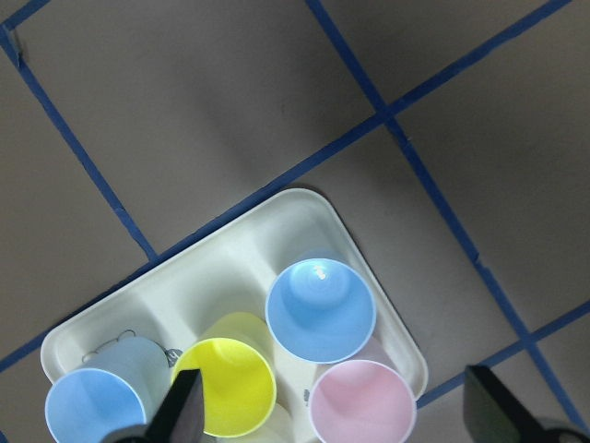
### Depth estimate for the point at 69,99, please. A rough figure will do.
Its depth is about 37 cm.

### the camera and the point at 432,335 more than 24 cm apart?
Yep.

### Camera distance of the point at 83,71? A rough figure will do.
I'd estimate 36 cm.

